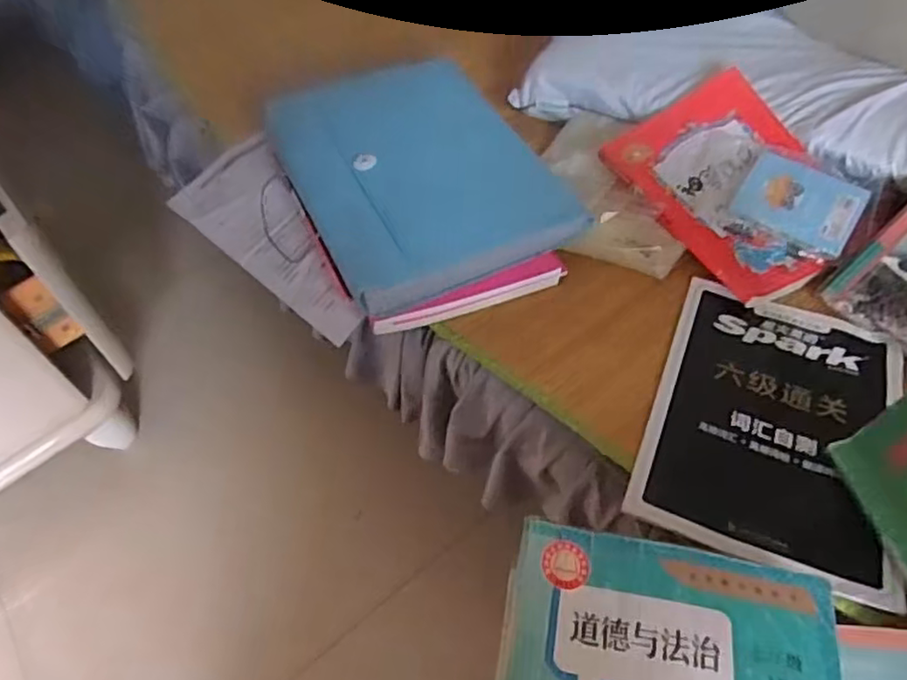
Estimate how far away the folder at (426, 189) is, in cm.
67.1
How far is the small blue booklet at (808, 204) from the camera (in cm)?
63.5
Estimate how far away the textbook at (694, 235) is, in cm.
65.0
